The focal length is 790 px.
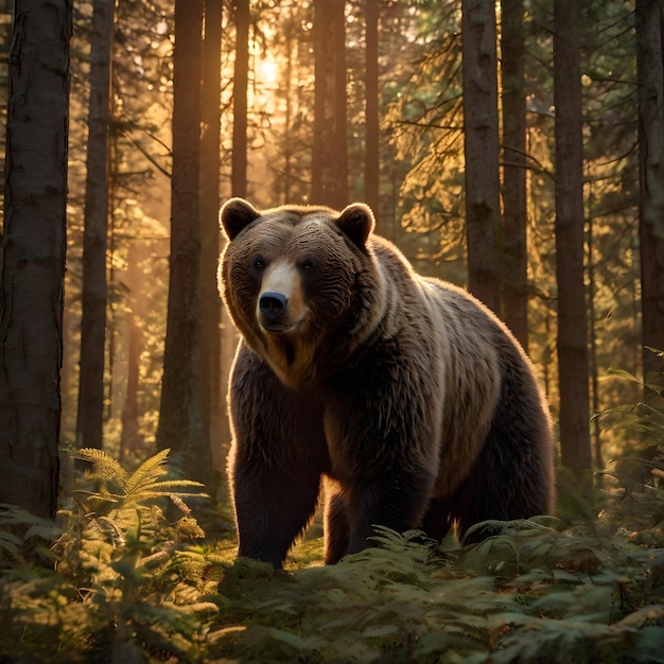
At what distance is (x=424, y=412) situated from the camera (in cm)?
533

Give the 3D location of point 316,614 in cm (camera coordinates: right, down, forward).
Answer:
(-7, 128, 357)

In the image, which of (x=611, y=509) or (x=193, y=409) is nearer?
(x=611, y=509)

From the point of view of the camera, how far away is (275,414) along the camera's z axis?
539 centimetres

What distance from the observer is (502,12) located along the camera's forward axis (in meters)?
13.4

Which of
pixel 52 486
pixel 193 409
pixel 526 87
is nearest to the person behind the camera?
pixel 52 486

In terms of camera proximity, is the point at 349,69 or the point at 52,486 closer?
the point at 52,486

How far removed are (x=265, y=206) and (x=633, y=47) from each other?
20.3 metres

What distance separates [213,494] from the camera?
36.8 feet

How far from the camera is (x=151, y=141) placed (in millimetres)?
31109

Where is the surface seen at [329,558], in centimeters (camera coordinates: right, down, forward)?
(-2, 182, 634)

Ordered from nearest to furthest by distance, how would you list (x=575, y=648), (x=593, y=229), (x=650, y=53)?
(x=575, y=648) < (x=650, y=53) < (x=593, y=229)

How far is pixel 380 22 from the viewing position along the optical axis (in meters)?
26.4

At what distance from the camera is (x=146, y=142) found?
1233 inches

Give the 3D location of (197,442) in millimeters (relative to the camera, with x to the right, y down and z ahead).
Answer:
(-1780, 1470, 10484)

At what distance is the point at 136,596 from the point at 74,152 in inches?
1148

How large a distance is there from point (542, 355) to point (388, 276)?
517 inches

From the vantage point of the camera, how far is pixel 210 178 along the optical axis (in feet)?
50.6

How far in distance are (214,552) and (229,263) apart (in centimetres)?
349

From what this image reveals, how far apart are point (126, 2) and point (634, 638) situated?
18.7 m

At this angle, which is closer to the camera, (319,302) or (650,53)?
(319,302)

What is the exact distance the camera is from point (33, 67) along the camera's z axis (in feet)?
15.4

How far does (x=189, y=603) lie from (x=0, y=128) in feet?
57.0
